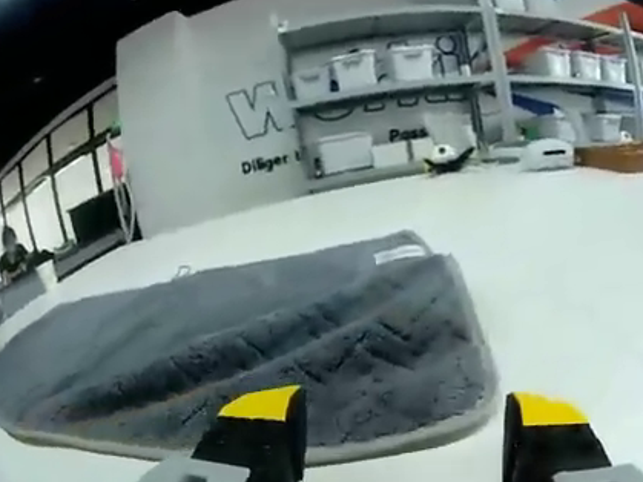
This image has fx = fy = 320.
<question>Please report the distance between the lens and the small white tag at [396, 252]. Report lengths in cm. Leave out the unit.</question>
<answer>33.9</answer>
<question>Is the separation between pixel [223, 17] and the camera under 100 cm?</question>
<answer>no</answer>
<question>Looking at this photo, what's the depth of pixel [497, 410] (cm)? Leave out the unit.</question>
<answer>11.7</answer>
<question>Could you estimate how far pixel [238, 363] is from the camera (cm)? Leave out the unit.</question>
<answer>19.7</answer>
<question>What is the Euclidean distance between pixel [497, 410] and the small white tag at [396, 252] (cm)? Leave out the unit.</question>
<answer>23.2</answer>
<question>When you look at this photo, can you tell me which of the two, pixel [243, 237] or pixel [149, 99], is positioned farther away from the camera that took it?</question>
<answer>pixel [149, 99]</answer>
